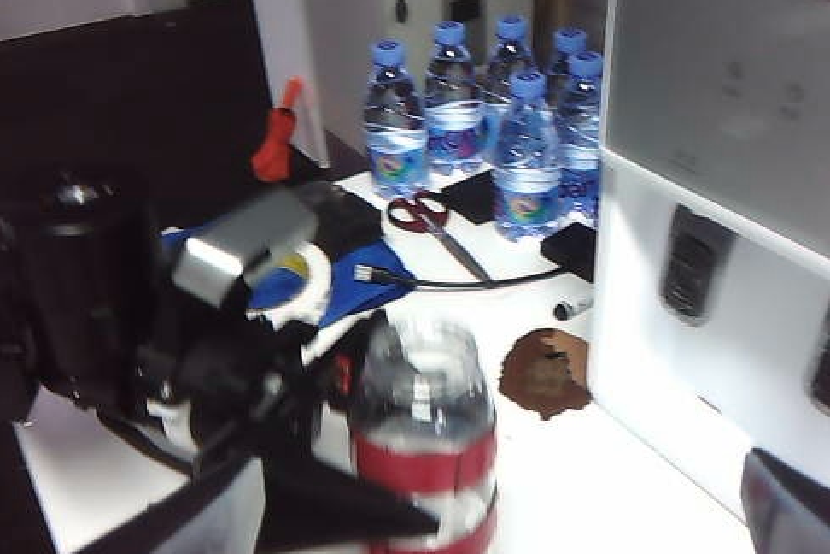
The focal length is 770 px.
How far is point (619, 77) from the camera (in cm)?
43.2
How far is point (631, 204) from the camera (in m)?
0.490
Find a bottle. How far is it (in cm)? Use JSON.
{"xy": [528, 146], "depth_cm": 73.0}
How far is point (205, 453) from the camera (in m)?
0.305
